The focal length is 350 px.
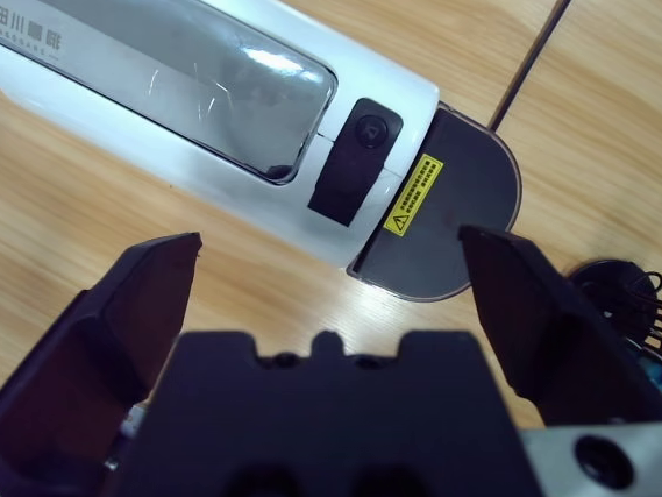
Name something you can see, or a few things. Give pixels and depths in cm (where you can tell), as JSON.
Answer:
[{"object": "silver lid", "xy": [143, 64], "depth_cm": 13.4}, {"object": "grey tank lid", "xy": [460, 217]}]

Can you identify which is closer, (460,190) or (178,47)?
(178,47)

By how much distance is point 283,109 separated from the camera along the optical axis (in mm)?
134

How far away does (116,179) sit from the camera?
35.9 centimetres

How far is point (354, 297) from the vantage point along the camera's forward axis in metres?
0.370

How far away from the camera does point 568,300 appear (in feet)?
0.245

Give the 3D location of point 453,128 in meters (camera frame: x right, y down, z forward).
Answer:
(0.064, -0.063, 0.184)

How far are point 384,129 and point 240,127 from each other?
56 mm

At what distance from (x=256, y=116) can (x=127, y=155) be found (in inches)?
2.80

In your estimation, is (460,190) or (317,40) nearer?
(317,40)

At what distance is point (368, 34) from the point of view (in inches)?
13.20

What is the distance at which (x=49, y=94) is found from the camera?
0.479ft

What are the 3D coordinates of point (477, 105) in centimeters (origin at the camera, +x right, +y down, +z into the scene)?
(14.3, -14.0, 34.1)

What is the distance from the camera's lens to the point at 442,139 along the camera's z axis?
185 millimetres

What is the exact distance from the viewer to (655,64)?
0.331 m

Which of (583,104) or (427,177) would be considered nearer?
(427,177)

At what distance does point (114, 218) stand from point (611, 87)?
20.41 inches

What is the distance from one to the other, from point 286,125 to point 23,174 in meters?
0.384
